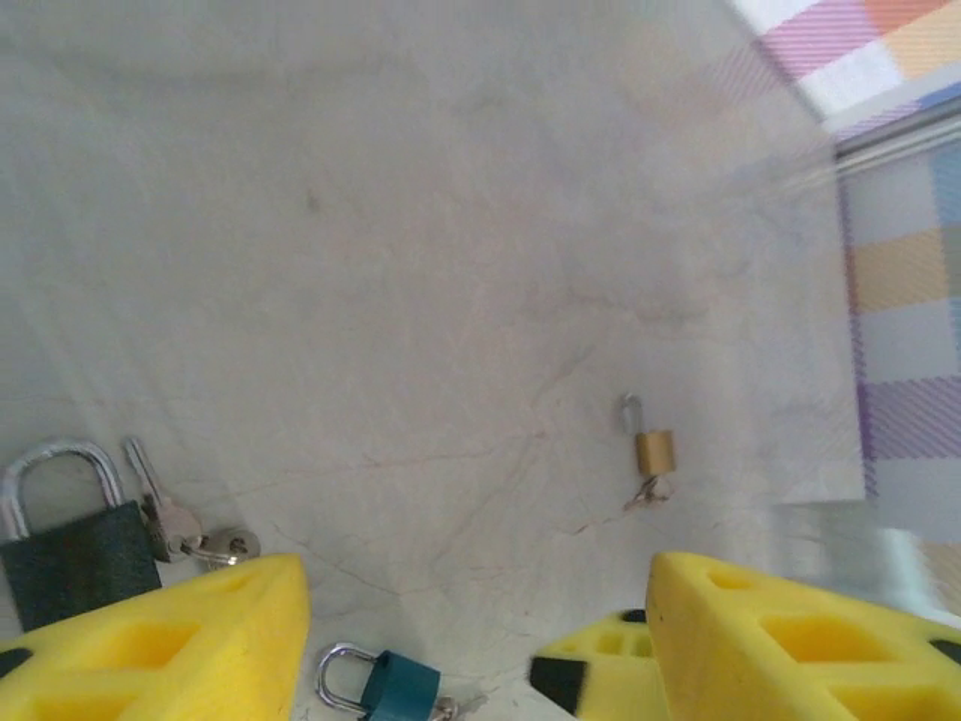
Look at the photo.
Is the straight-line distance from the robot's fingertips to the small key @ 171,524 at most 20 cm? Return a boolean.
true

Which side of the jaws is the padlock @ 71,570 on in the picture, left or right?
left

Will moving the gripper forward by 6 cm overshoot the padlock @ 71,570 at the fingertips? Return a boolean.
true

